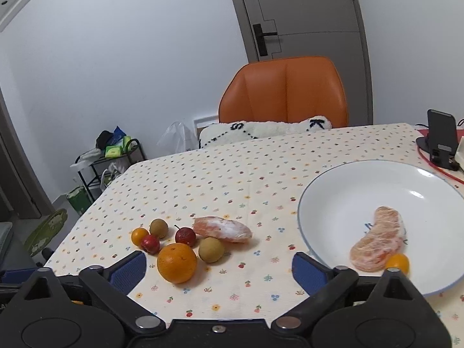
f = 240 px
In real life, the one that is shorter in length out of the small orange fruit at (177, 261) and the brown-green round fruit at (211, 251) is the brown-green round fruit.
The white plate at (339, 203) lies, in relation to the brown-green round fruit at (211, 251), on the right side of it in the image.
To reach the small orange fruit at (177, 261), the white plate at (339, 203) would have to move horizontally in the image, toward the left.
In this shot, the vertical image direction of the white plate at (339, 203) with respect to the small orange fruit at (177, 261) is up.
